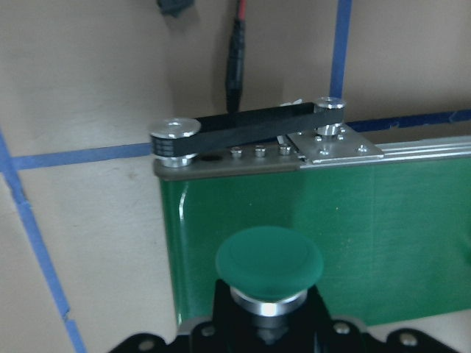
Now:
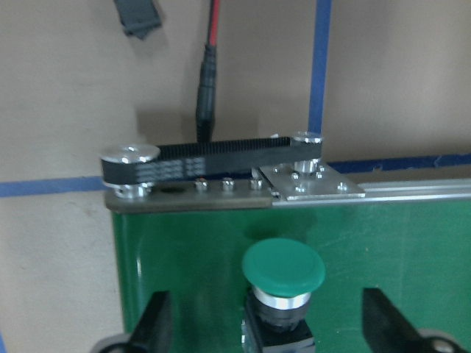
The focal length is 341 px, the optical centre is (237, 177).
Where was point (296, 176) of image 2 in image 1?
[319, 139]
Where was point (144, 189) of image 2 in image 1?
[188, 159]
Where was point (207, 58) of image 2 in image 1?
[236, 31]
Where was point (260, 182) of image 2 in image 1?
[288, 148]
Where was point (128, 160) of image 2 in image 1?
[174, 136]
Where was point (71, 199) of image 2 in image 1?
[115, 165]
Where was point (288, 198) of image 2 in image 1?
[314, 161]
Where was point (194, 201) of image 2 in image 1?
[232, 168]
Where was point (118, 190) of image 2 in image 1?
[165, 161]
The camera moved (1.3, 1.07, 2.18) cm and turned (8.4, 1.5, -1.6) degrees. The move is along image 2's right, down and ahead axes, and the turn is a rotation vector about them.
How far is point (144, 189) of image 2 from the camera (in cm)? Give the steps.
In image 1: (188, 159)
Lens distortion: small
With the camera's turn undone = (188, 159) rotated by (-8.4, -1.5, 1.6) degrees = (179, 208)
Disparity in x = 179 − 144 = 35 px
Pixels from centre = 179 − 237 = -58 px
Depth = (focal length × move right − pixels from centre × move ahead) ÷ disparity = (341 × 1.3 − (-58) × 2.18) ÷ 35 = (443.3 − (-126.44)) ÷ 35 = 569.74 ÷ 35 = 16.3 cm
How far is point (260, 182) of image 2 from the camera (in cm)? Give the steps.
In image 1: (288, 148)
Lens distortion: small
With the camera's turn undone = (288, 148) rotated by (-8.4, -1.5, 1.6) degrees = (279, 199)
Disparity in x = 279 − 260 = 19 px
Pixels from centre = 279 − 237 = 42 px
Depth = (focal length × move right − pixels from centre × move ahead) ÷ disparity = (341 × 1.3 − 42 × 2.18) ÷ 19 = (443.3 − 91.56) ÷ 19 = 351.74 ÷ 19 = 18.5 cm
